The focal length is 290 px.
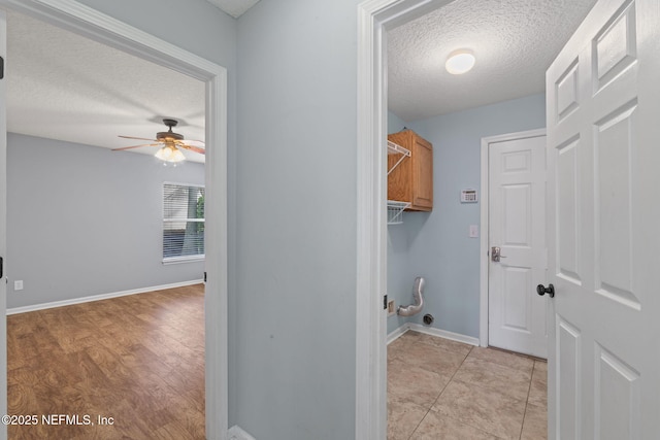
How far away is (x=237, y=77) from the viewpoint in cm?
161

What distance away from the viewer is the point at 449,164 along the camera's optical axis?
3059 millimetres

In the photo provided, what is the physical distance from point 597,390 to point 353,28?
1.55 meters

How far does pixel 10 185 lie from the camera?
3748 millimetres

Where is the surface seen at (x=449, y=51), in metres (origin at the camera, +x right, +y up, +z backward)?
(0.80, 1.14, -1.96)

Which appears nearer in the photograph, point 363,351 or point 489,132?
point 363,351

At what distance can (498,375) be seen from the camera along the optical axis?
7.68ft

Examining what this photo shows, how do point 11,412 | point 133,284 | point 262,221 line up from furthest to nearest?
point 133,284 → point 11,412 → point 262,221

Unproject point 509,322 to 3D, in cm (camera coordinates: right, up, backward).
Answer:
(172, -98, -277)

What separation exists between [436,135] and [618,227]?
8.21 feet

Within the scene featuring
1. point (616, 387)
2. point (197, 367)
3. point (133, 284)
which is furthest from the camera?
point (133, 284)

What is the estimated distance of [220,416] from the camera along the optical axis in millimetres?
1548

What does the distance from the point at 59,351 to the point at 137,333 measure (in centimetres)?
63

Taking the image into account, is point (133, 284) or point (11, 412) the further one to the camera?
point (133, 284)

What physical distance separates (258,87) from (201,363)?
2.34 meters

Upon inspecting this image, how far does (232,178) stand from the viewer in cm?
159

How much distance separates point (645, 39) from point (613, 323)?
77 cm

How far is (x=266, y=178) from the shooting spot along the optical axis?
4.77ft

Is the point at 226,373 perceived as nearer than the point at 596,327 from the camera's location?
No

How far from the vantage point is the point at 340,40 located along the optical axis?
1.18 metres

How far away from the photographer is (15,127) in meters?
3.53

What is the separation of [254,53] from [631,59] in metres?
1.49

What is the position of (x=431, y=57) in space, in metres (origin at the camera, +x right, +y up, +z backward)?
(0.71, 1.14, -2.03)
